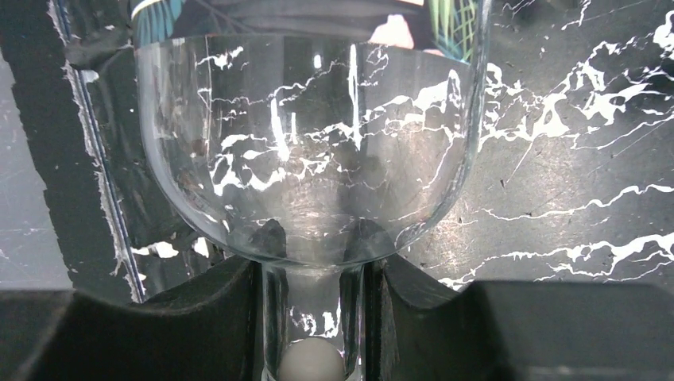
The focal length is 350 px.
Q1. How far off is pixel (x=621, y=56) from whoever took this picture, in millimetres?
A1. 215 millimetres

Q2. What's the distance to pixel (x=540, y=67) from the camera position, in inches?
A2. 8.7 inches

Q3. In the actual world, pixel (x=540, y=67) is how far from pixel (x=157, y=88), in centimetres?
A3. 23.3 centimetres

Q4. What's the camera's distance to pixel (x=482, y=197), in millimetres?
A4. 234 millimetres

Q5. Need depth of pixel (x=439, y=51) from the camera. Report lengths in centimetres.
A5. 6.8 centimetres

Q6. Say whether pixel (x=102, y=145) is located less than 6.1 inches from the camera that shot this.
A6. no

